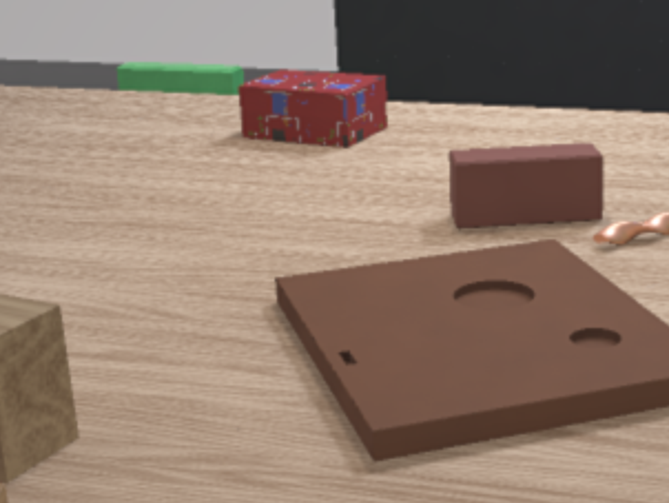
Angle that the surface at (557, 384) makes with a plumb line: 90°
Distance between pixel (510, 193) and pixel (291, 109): 25.1 cm
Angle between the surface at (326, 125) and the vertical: 0°
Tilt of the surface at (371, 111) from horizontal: 90°
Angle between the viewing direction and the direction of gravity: 71°
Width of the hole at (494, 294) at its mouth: 3.9 cm
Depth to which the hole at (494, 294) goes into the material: 0.5 cm
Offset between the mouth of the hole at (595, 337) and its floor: 0.5 cm
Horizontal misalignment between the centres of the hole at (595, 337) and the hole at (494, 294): 6.9 cm
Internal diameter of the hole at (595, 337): 2.3 cm
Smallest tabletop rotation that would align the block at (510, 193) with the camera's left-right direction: 2°
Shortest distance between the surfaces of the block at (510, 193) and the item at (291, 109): 17.3 cm
